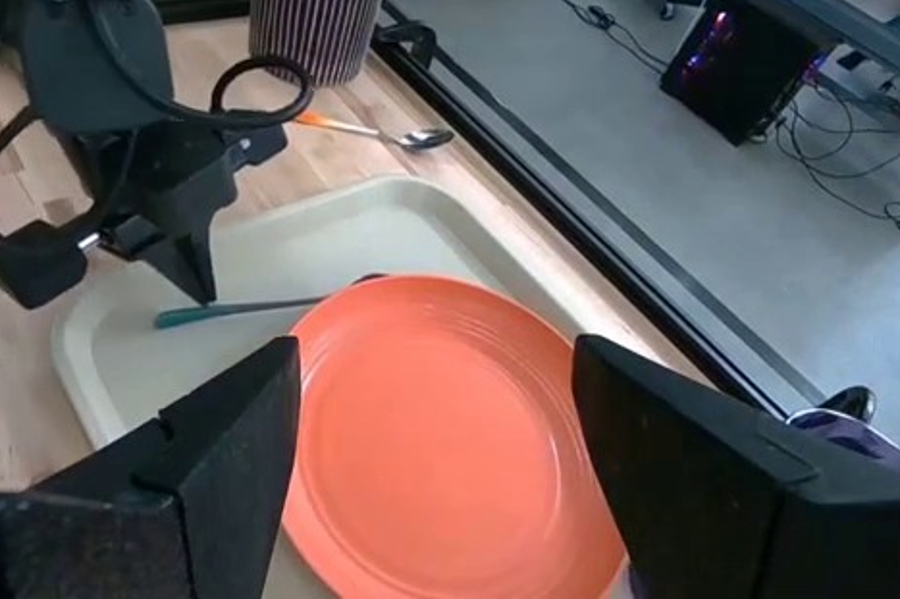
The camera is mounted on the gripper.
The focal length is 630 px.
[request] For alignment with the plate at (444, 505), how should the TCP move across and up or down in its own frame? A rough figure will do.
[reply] 1 inch to the right; 10 inches down
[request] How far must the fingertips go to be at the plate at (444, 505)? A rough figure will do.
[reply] 13 inches
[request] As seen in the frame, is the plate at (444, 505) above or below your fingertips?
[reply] below
